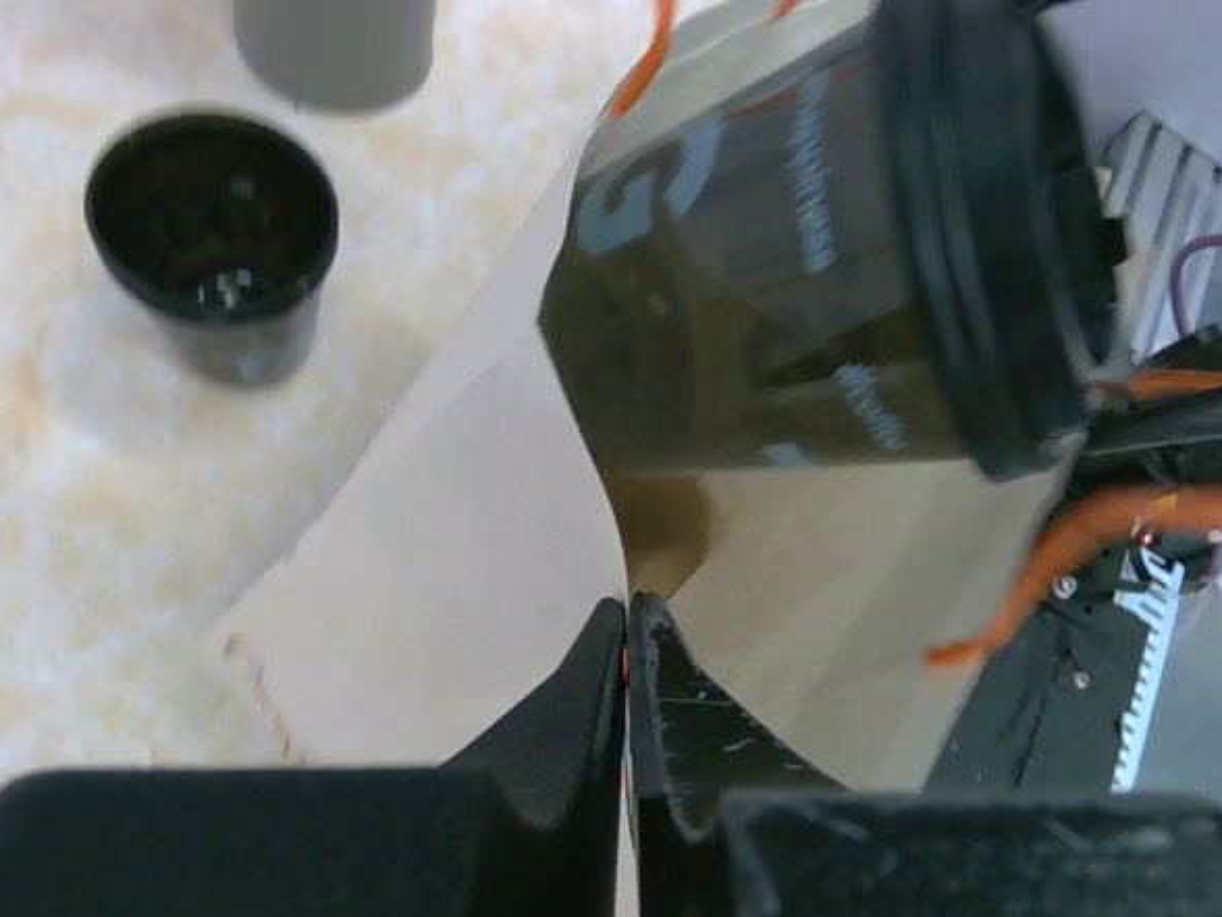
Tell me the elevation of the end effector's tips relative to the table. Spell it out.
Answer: twenty-eight centimetres
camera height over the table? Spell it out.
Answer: forty-three centimetres
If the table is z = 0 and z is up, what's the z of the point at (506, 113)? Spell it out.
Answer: zero centimetres
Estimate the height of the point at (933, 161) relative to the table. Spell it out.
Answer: thirty-four centimetres
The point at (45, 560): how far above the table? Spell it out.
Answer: zero centimetres
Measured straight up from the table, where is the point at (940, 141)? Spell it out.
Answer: thirty-four centimetres
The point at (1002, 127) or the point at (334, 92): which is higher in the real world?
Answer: the point at (1002, 127)
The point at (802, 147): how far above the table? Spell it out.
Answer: thirty-three centimetres
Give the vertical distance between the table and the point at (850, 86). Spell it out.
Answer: thirty-three centimetres
